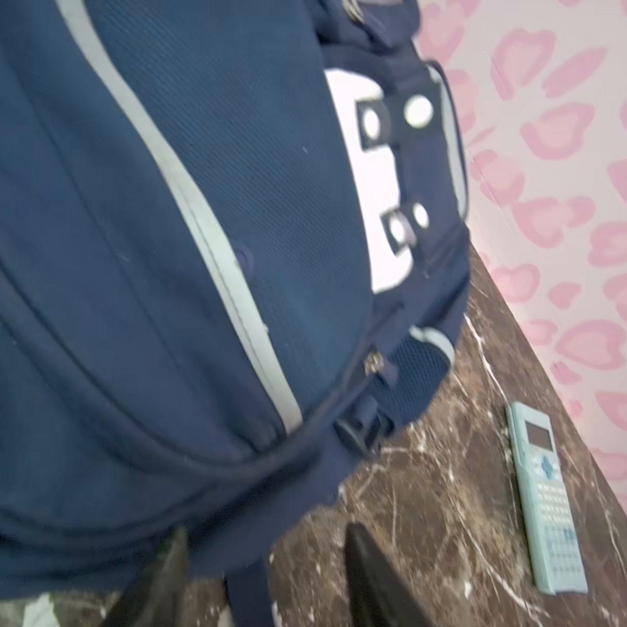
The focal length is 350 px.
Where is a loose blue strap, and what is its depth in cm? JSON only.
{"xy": [246, 591], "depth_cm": 17.5}
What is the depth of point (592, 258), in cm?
44.0
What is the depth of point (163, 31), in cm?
10.3
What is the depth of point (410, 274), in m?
0.197
